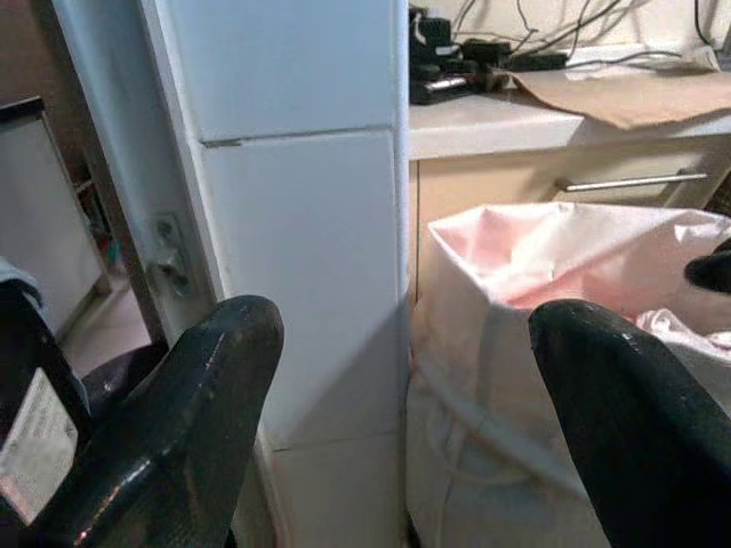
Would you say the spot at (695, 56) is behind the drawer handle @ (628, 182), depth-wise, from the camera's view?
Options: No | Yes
Yes
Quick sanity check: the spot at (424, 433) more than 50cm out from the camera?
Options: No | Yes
No
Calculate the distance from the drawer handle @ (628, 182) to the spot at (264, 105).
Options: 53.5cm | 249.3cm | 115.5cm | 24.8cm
53.5cm
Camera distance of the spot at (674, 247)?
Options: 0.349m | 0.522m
0.522m
